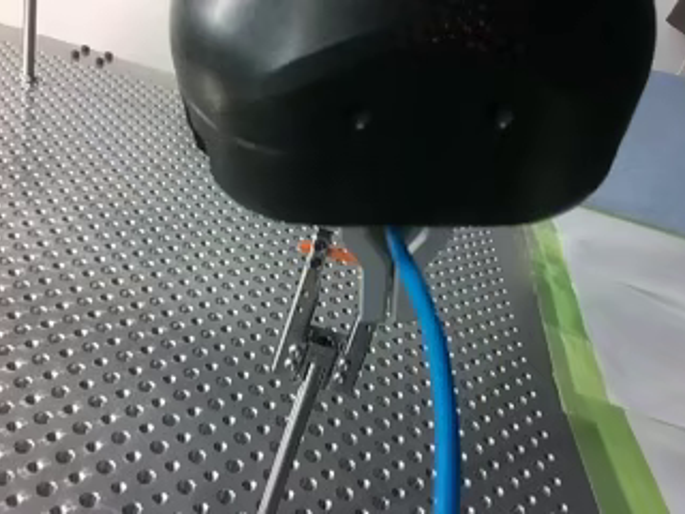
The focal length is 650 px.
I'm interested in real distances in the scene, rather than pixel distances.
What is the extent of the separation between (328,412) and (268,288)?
12.9 cm

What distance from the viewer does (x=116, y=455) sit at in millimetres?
323

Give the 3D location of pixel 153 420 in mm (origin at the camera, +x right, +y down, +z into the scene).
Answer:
(-102, 88, 347)

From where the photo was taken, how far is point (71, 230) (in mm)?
484

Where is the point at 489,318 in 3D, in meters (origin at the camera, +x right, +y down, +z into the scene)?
(0.122, 0.051, 0.541)

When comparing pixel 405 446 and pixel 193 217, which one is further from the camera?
pixel 193 217

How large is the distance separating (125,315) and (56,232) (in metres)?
0.108

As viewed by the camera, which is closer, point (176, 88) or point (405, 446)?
point (405, 446)

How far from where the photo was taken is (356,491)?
0.344 metres

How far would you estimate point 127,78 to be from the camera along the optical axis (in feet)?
2.579

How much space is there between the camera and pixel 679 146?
1087mm

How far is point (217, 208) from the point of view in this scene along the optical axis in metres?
0.571

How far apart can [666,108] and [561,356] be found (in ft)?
2.731

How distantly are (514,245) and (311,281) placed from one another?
493 mm

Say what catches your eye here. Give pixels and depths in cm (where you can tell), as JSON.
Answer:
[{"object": "blue cable", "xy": [442, 371]}, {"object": "forked clip", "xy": [313, 352], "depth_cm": 24.2}]

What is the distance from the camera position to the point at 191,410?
364 millimetres

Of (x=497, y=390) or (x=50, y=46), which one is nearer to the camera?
(x=497, y=390)

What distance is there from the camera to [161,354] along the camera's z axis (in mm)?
394
